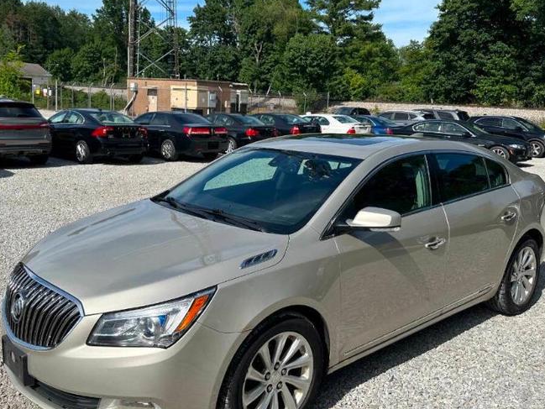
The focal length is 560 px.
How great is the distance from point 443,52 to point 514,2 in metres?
6.78

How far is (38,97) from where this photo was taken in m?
49.7

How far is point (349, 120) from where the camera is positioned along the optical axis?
24.0 metres

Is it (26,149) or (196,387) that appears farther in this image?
(26,149)

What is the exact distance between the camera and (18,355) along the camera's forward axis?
2.88 meters

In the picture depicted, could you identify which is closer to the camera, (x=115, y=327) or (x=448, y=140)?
(x=115, y=327)

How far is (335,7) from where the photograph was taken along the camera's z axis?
61.9 meters

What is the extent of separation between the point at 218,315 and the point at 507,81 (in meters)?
50.9

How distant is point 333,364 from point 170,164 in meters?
13.0

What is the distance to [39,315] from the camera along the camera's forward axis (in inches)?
111

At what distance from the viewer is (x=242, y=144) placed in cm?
1869

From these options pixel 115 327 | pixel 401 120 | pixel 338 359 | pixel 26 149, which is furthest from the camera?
pixel 401 120

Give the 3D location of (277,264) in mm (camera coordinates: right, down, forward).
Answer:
(25, 313, 2954)

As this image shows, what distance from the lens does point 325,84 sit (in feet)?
184

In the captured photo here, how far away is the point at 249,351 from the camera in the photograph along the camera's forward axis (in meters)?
2.82

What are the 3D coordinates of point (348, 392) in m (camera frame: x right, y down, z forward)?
(0.48, 1.19, 3.60)

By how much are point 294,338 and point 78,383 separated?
113 cm

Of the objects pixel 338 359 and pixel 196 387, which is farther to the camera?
pixel 338 359

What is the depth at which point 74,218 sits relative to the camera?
26.8 feet

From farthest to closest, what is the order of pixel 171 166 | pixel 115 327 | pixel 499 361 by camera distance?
pixel 171 166 > pixel 499 361 > pixel 115 327

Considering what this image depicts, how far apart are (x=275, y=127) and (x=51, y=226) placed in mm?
13044

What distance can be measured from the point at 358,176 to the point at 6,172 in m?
10.8

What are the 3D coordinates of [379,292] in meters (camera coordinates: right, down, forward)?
(0.66, 0.55, 3.53)
